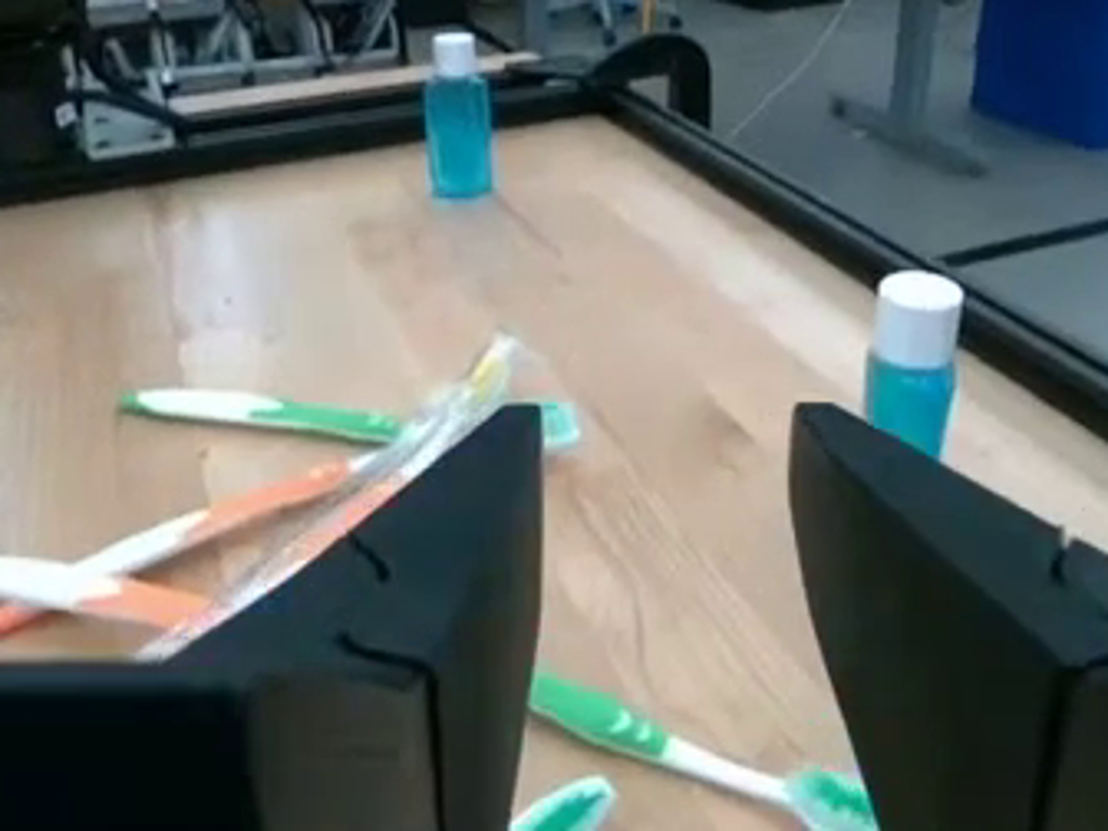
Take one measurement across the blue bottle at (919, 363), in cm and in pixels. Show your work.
Real size ≈ 2.3 cm
Opposite edges: (868, 358), (953, 367)
Apparent size = √((953 − 868)² + (367 − 358)²) = 85 px
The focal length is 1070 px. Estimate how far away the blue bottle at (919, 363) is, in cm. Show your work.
Distance = focal length × real size / apparent size = 1070 × 2.3 / 85 = 29.0 cm
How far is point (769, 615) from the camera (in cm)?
31.1
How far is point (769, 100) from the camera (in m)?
3.578
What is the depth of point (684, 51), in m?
0.761
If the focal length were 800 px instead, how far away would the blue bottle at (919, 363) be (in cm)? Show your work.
Distance = focal length × real size / apparent size = 800 × 2.3 / 85 = 21.6 cm
